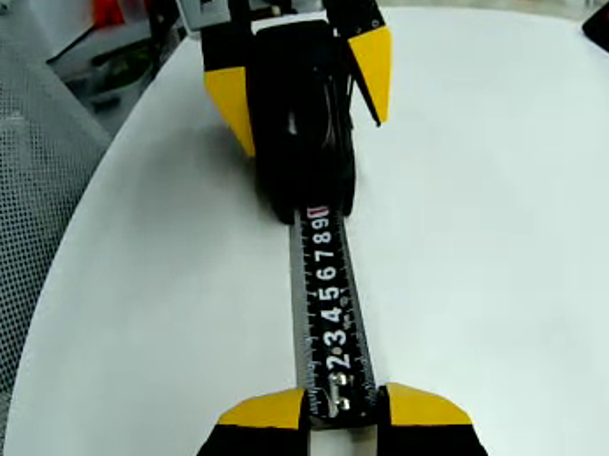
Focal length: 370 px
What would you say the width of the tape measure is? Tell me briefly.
The tape measure has a width of 1.0 in.

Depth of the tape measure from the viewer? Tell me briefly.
From the viewpoint of this photo, the tape measure is 4.6 in away.

